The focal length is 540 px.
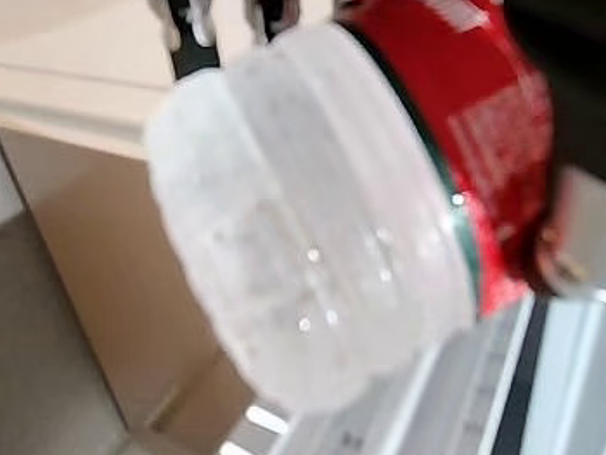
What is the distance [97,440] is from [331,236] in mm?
1196

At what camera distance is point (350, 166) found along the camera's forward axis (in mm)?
84

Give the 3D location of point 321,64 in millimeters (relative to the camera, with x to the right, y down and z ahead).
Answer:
(3, -27, 89)

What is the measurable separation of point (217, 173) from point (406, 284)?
0.035 metres

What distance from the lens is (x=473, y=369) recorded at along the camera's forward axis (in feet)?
1.208

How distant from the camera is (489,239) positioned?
0.088 m

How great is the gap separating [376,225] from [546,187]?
0.028 meters

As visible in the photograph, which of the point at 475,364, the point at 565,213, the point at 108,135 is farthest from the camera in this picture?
the point at 108,135

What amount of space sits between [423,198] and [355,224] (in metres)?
0.011

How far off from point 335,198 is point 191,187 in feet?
0.076

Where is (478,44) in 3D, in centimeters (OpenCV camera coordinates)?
(3.0, -3.1, 8.8)

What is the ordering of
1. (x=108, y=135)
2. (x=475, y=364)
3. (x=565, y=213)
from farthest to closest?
(x=108, y=135), (x=475, y=364), (x=565, y=213)

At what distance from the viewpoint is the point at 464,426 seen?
0.333 m

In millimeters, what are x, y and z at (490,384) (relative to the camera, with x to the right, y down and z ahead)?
(123, 103, 353)

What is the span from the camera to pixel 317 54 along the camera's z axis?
0.090 meters

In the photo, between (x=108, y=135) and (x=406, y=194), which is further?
(x=108, y=135)

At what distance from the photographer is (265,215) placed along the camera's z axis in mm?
84

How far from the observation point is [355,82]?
87mm

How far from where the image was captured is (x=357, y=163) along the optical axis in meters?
0.084

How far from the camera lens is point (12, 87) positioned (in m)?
0.640

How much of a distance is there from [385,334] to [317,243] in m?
0.020

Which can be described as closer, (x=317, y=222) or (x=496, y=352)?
(x=317, y=222)
